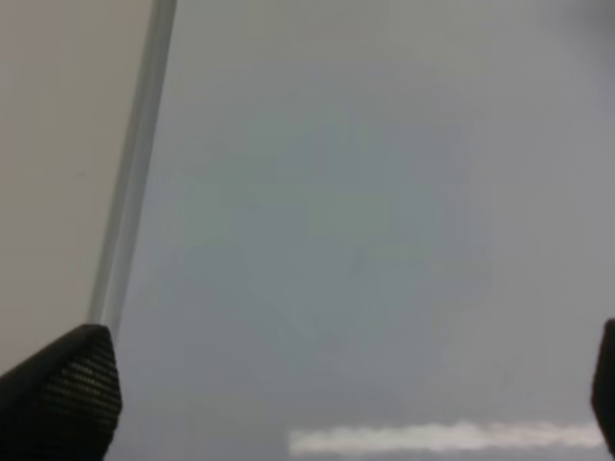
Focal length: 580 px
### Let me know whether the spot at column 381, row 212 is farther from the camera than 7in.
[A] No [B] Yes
B

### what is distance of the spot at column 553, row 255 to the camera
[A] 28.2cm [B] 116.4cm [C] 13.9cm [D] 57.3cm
A

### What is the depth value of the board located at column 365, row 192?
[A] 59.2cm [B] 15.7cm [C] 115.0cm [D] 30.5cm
D

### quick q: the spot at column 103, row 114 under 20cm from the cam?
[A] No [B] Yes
A

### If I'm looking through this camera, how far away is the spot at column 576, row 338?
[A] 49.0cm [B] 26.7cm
B

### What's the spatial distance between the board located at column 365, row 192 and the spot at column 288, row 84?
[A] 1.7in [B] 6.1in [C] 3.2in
C

